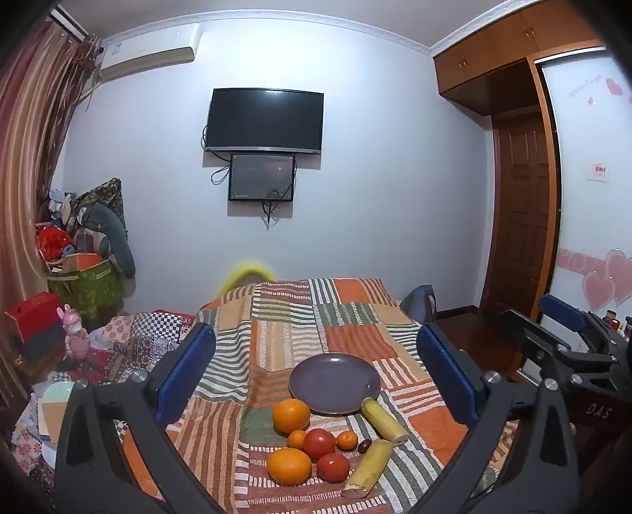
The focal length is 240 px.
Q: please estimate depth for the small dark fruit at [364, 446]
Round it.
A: Around 0.3 metres
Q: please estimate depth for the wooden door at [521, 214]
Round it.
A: Around 1.5 metres
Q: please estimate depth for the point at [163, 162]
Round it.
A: Around 1.3 metres
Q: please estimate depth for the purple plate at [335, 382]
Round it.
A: Around 0.5 metres
